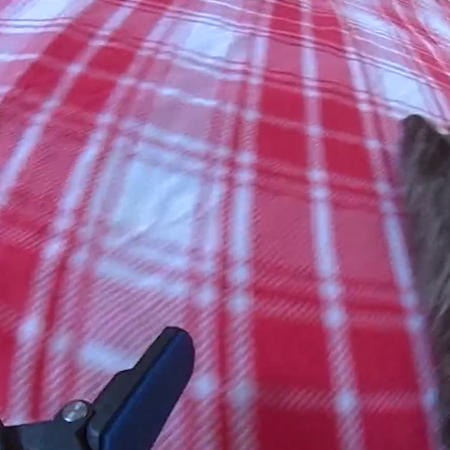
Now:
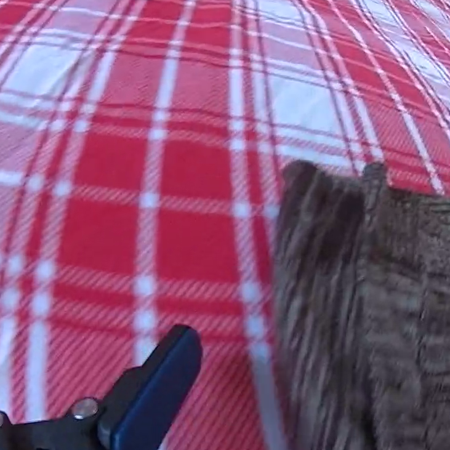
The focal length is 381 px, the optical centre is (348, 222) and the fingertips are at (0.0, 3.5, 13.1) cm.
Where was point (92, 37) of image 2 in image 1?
[241, 24]
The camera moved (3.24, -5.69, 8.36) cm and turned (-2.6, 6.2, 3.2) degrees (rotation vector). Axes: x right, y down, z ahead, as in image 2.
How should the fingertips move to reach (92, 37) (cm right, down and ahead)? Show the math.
Match in image 1: (241, 24)
Lens distortion: too large to triangulate
Depth ≈ 17.6 cm
Right of the camera ≈ -15.9 cm
Down from the camera ≈ -11.5 cm
Offset = (right, down, depth) - fingertips = (-15.9, -11.5, 17.6) - (0.0, 3.5, 13.1) = (-15.9, -15.0, 4.5) cm
Between the fingers? no
